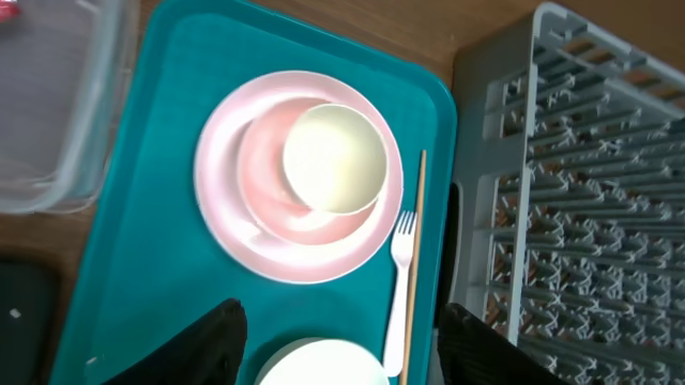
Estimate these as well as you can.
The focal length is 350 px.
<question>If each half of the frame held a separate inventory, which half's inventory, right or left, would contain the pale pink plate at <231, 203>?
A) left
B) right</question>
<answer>A</answer>
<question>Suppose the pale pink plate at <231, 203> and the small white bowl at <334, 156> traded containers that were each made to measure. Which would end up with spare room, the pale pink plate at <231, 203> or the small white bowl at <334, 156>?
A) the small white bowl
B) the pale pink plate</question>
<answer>A</answer>
